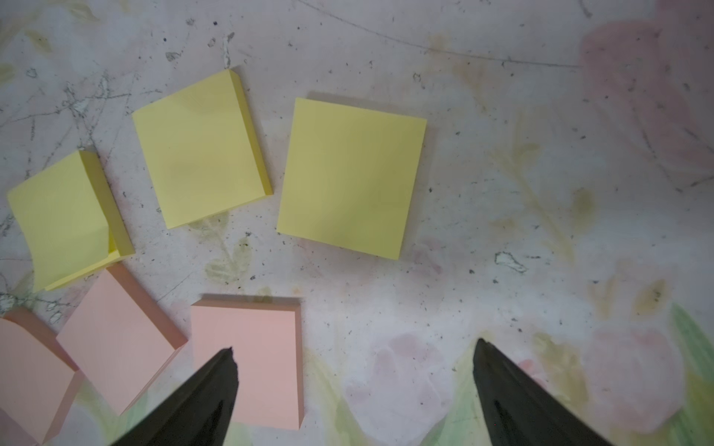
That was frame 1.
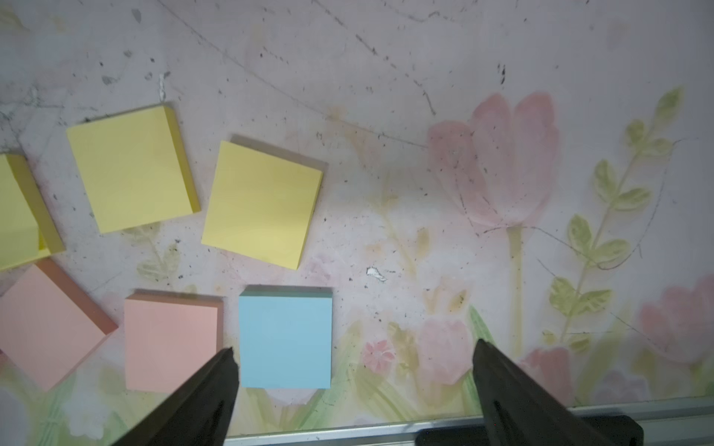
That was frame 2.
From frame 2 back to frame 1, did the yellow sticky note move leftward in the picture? No.
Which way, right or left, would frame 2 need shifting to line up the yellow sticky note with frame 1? Right.
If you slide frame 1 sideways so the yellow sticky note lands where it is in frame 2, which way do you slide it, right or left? Left.
